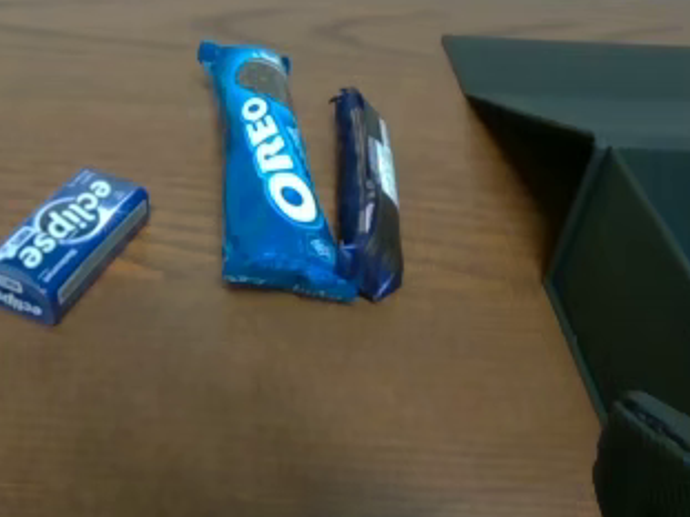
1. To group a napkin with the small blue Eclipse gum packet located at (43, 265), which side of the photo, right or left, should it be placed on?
left
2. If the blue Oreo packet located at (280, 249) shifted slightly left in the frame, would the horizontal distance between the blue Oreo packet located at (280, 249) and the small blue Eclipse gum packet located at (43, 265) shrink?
yes
